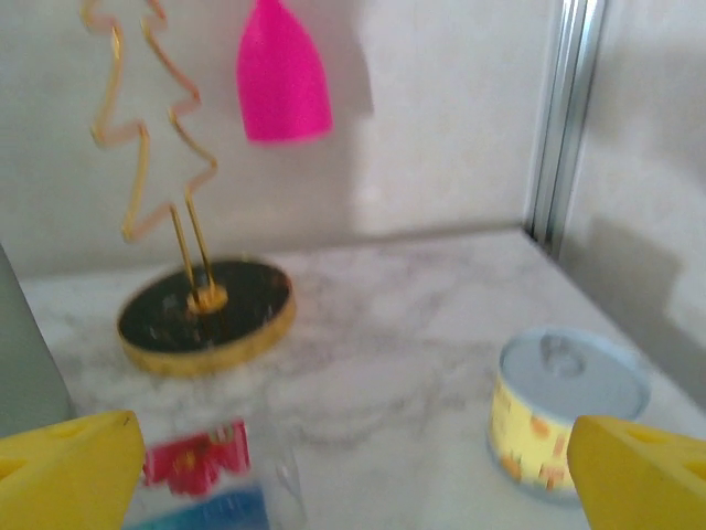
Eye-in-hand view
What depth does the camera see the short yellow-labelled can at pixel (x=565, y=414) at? That's 21.1cm.
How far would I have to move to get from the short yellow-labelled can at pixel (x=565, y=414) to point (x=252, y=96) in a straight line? roughly 32.1cm
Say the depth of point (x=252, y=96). 35.9cm or so.
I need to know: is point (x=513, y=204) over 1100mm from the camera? Nope
